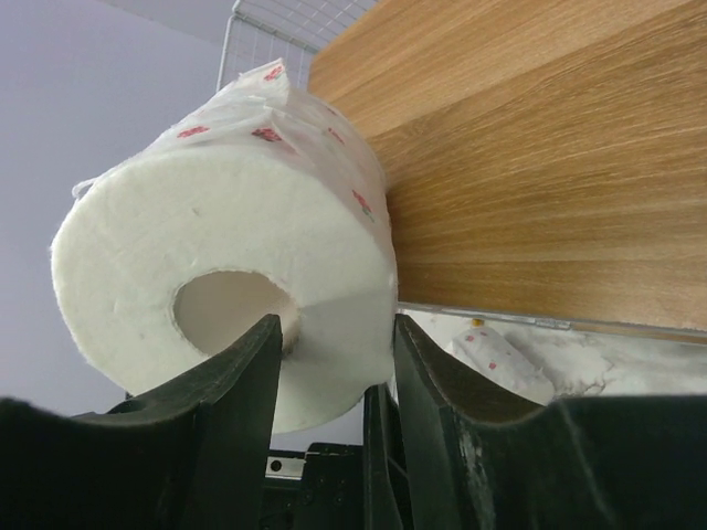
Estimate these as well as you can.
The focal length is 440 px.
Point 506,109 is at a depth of 175 mm.
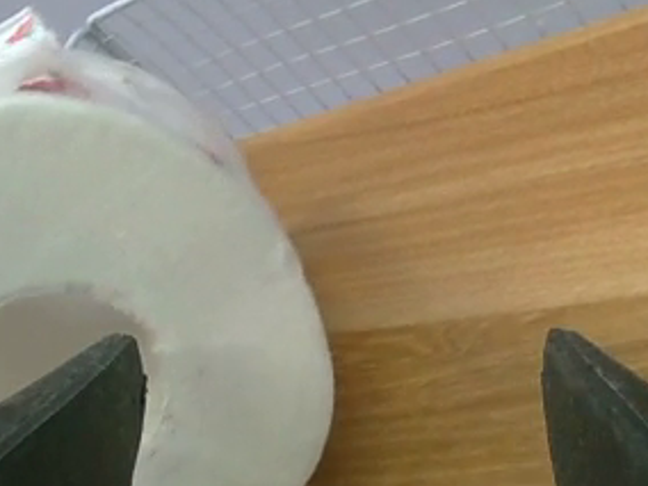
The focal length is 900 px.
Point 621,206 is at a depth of 207 mm.
